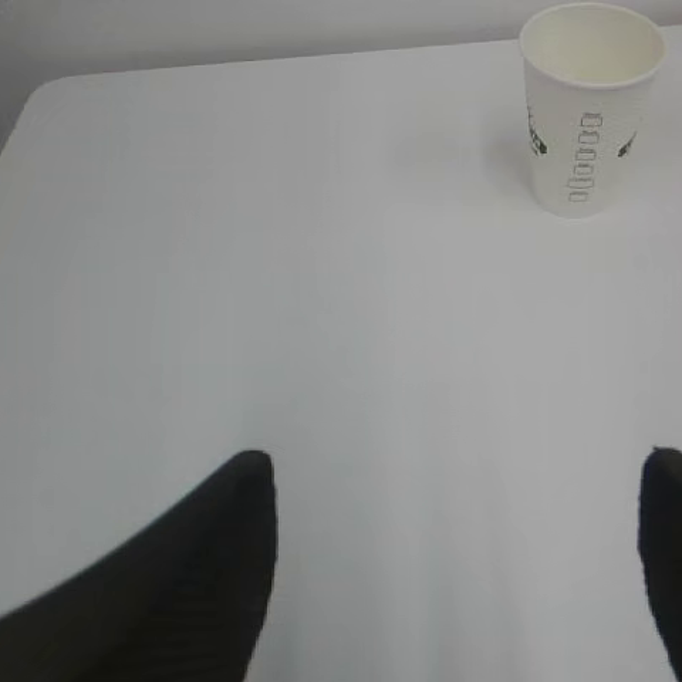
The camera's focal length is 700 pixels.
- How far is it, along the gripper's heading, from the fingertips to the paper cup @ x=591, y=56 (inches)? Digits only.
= 15.6
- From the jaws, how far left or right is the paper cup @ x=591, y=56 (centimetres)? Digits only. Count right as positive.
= 9.2
